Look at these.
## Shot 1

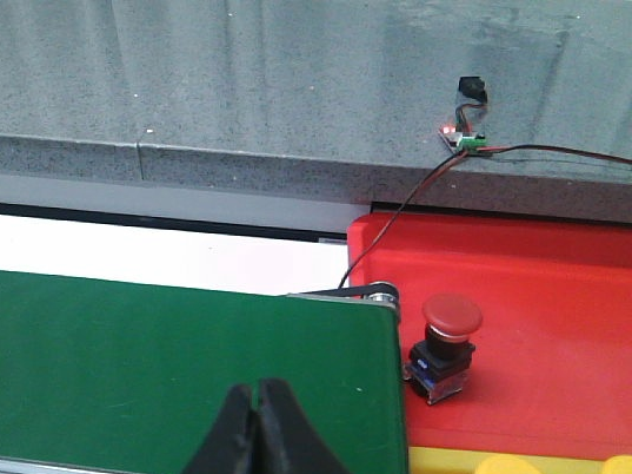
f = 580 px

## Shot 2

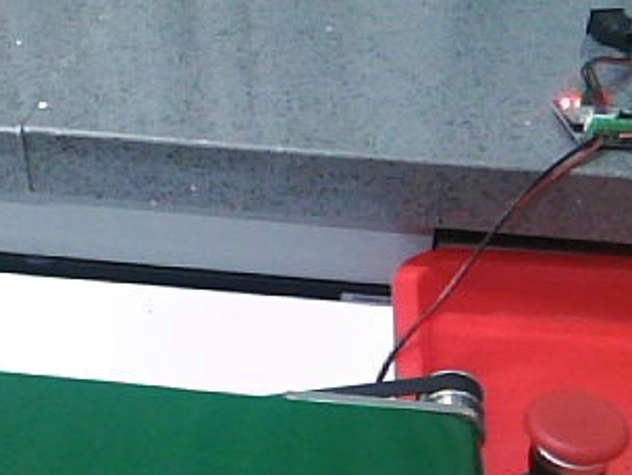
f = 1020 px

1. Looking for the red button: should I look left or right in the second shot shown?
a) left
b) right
b
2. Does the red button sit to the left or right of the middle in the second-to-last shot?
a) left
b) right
b
